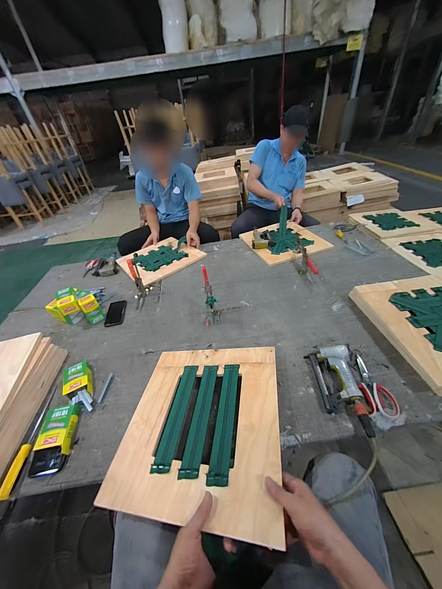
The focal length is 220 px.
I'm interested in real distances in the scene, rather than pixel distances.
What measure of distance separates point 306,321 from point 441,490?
2.552 feet

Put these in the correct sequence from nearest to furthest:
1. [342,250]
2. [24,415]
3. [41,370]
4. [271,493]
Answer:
1. [271,493]
2. [24,415]
3. [41,370]
4. [342,250]

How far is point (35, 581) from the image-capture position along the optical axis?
0.76m

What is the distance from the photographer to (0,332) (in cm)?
101.9

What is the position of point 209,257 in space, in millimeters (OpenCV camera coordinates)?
(-67, -224, 1336)

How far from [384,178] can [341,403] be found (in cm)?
235.3

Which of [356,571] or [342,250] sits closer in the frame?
[356,571]

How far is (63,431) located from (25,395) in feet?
0.63

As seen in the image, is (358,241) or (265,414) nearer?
(265,414)

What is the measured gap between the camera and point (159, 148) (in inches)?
57.63

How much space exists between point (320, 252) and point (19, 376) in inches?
55.24

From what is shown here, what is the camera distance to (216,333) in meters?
0.86

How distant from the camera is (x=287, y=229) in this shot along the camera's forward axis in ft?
4.82

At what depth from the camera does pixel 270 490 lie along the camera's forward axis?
41.5 cm

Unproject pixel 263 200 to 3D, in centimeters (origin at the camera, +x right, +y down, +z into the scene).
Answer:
(32.8, -72.8, 169.3)

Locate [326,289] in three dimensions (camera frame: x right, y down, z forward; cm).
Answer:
(47.7, -2.4, 99.5)

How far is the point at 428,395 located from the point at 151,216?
177.1 centimetres

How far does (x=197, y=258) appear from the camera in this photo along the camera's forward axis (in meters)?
1.34

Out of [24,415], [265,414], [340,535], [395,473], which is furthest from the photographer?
[395,473]

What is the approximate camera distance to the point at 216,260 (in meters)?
1.29

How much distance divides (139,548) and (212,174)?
99.79 inches

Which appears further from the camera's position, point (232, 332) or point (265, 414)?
point (232, 332)

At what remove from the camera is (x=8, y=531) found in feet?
2.85
